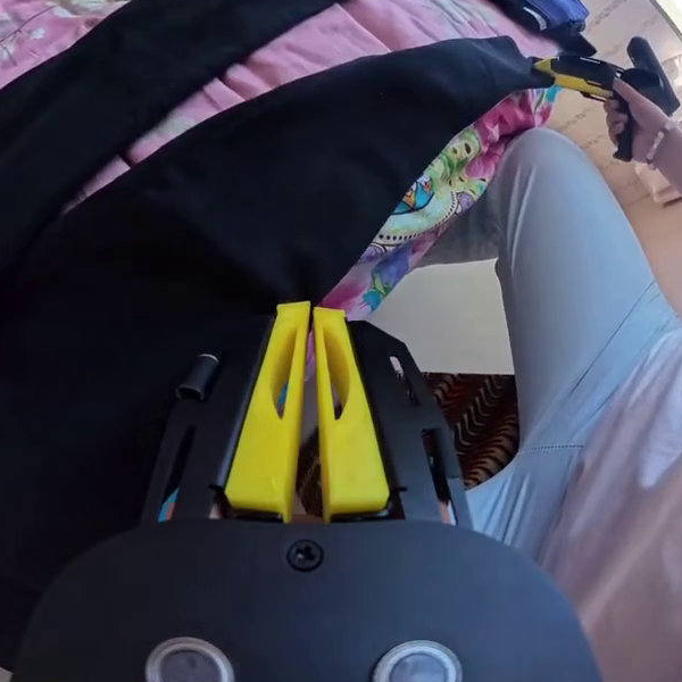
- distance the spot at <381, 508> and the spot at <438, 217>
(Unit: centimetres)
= 26.8
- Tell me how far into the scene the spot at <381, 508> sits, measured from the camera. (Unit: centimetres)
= 6.7
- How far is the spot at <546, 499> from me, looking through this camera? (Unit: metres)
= 0.192
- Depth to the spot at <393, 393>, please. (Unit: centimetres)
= 8.8
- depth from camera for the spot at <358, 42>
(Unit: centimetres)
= 22.6
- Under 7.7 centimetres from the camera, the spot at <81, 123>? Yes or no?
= No
